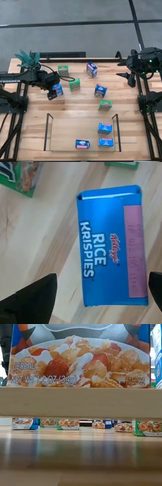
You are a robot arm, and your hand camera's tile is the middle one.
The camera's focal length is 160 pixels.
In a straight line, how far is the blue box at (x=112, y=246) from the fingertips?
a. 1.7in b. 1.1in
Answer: b
